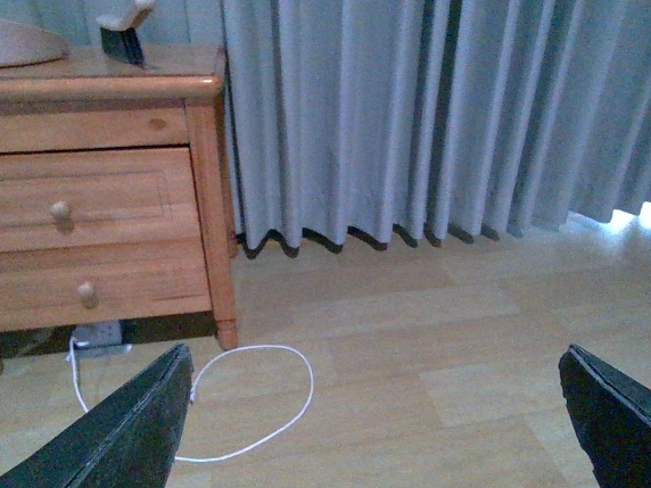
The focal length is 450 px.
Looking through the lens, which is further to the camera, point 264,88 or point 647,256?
point 647,256

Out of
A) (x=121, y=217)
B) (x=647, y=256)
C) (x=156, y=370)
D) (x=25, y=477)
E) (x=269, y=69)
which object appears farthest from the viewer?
(x=647, y=256)

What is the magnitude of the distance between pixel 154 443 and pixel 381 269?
3.612 feet

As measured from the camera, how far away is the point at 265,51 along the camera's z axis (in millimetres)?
933

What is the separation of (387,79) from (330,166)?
0.224 m

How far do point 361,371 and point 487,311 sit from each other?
35.2cm

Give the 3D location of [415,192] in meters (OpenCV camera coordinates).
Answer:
(0.219, -0.123, 1.099)

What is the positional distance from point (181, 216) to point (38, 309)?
11.60 inches

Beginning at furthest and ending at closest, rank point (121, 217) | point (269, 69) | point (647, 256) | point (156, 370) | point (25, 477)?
point (647, 256), point (269, 69), point (121, 217), point (156, 370), point (25, 477)

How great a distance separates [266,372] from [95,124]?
519 millimetres

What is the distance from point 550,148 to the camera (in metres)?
1.107

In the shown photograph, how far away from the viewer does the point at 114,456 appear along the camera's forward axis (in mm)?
71

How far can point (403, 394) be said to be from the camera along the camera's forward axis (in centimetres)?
82.2

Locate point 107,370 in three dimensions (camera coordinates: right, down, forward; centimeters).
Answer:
(-41.2, 24.0, 85.4)

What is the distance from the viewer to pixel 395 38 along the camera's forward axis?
943mm

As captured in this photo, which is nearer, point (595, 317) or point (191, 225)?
point (191, 225)

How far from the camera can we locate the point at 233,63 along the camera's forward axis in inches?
36.37

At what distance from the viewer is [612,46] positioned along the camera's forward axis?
95.8 centimetres

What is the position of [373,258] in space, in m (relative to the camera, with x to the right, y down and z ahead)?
(0.129, 0.040, 1.205)

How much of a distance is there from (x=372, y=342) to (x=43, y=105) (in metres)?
0.697

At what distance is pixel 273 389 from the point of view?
32.85 inches

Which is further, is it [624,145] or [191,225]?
[624,145]

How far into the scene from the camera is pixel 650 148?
3.595 ft
